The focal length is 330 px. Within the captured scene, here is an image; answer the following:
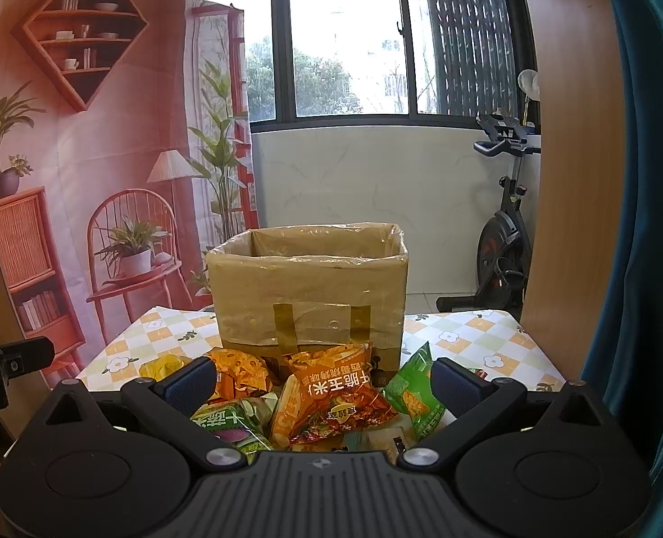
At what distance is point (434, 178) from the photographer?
69.43 inches

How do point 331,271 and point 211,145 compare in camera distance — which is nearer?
point 331,271

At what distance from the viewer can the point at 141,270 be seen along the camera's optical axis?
1182mm

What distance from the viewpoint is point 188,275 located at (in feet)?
4.575

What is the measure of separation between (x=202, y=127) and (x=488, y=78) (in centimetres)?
166.7

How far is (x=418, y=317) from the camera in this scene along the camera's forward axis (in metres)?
0.754

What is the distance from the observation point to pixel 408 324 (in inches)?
28.58

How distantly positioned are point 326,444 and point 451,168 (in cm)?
170.3

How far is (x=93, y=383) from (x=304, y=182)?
1.534m

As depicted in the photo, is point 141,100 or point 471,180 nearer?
point 141,100

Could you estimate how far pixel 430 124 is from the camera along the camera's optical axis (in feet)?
5.761

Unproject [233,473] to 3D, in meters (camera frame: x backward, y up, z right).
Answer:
(-0.049, -0.036, -0.017)

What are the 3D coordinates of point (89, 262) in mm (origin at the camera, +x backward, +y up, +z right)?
(-979, 29, -864)

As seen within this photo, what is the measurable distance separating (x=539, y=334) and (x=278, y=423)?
58.4 centimetres

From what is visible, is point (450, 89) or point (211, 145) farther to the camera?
point (450, 89)

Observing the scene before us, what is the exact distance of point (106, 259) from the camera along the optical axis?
3.417ft

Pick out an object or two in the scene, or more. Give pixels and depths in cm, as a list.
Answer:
- exercise bike (502, 230): 143.8 cm
- table (482, 339): 64.0 cm
- orange corn-snack packet (338, 398): 37.7 cm
- open cardboard box (311, 293): 47.5 cm
- green packet (415, 393): 41.3 cm

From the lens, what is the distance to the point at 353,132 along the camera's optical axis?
1.726m
